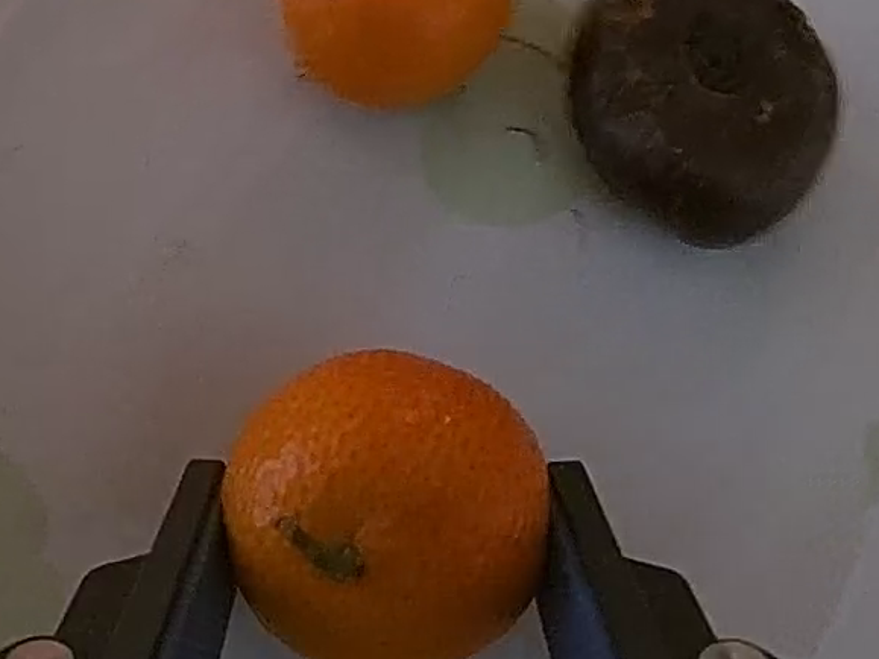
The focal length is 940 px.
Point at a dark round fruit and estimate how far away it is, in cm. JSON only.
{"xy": [702, 85], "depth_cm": 13.2}
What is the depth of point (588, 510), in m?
0.107
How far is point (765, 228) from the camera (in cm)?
13.5
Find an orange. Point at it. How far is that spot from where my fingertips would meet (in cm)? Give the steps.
Where the fingertips would meet: at (392, 495), depth ≈ 12.9 cm
Orange: at (389, 482), depth ≈ 10.3 cm
Ahead = object depth − fingertip depth = 10.3 − 12.9 = -2.6 cm
Right of the fingertips ≈ -0.1 cm
Down from the fingertips ≈ -0.9 cm
Distance = √(ahead² + right² + down²) = √((-2.6)² + (-0.1)² + (-0.9)²) = 2.8 cm
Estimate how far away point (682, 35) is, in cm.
13.3
